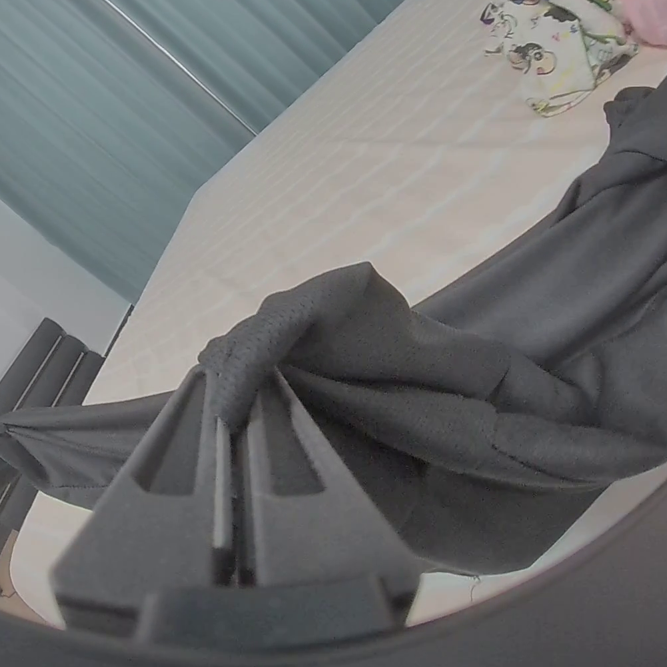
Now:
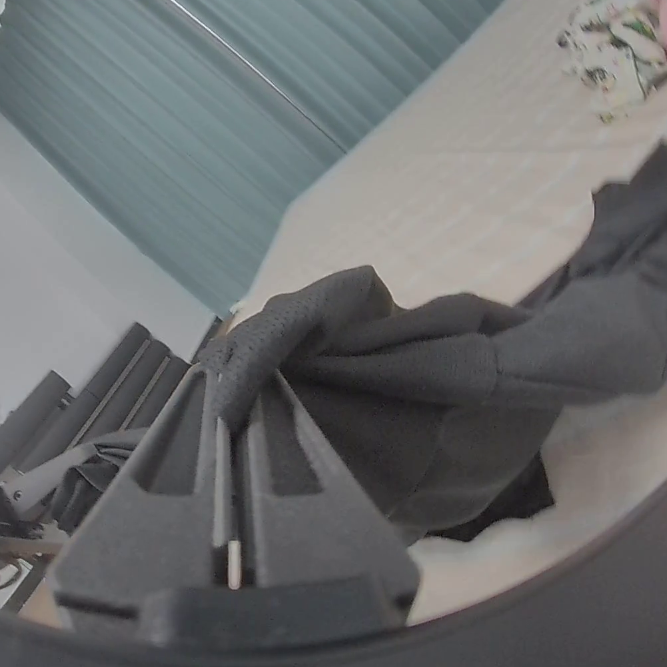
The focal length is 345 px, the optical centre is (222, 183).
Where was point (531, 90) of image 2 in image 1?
[446, 72]
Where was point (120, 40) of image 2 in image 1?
[22, 16]
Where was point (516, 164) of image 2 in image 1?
[422, 160]
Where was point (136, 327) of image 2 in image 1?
[47, 323]
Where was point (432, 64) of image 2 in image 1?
[348, 46]
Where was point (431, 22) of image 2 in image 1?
[350, 3]
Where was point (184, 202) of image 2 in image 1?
[92, 191]
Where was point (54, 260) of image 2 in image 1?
out of view
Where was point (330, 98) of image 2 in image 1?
[241, 81]
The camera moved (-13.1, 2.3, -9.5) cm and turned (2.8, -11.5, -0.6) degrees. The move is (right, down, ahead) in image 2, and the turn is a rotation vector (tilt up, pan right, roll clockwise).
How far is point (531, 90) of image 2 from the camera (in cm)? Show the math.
In image 1: (446, 72)
Lens distortion: too large to triangulate
Depth: about 50.8 cm
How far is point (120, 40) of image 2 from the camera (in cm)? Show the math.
In image 1: (22, 16)
Lens distortion: too large to triangulate
Depth: about 196.2 cm
